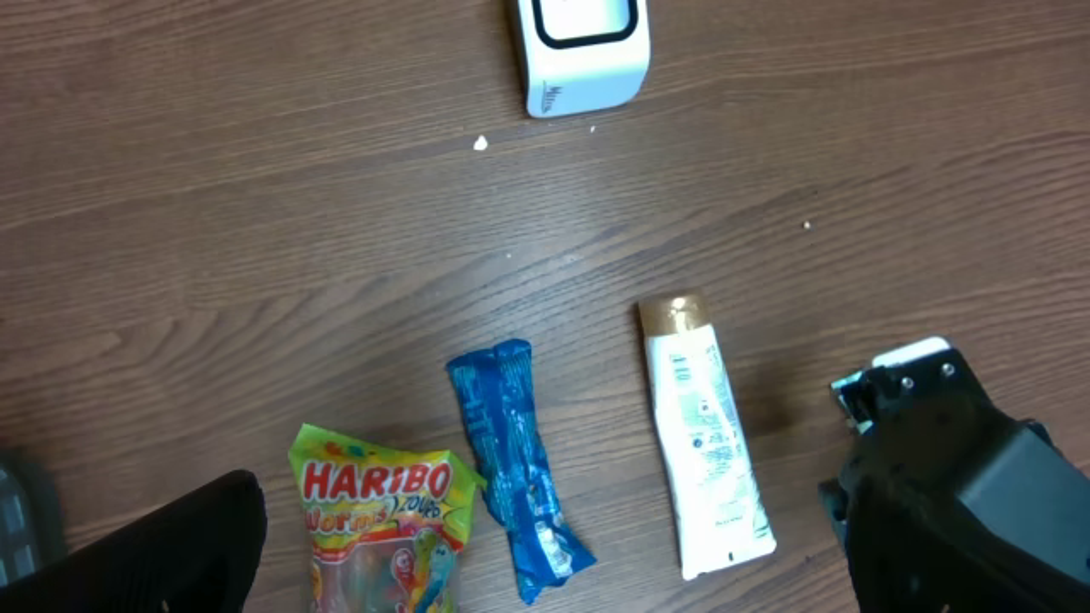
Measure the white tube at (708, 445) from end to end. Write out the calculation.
Real size ≈ 20.9 cm
Edges: (681, 295), (730, 564)
Apparent size = √((730 − 681)² + (564 − 295)²) = 273 px
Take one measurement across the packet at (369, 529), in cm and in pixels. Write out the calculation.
Real size ≈ 10.5 cm
Edges: (305, 517), (462, 547)
Apparent size = √((462 − 305)² + (547 − 517)²) = 160 px
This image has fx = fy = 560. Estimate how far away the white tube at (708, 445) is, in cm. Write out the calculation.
Depth = focal length × real size / apparent size = 560 × 20.9 / 273 = 42.9 cm
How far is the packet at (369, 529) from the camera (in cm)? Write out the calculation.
Depth = focal length × real size / apparent size = 560 × 10.5 / 160 = 36.8 cm
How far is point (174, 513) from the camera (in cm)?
7.6
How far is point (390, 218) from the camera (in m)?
0.413
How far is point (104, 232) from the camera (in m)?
0.386
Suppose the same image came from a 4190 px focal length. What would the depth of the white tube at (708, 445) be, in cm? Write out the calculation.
Depth = focal length × real size / apparent size = 4190 × 20.9 / 273 = 320.8 cm
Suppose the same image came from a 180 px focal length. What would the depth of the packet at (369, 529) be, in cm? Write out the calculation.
Depth = focal length × real size / apparent size = 180 × 10.5 / 160 = 11.8 cm
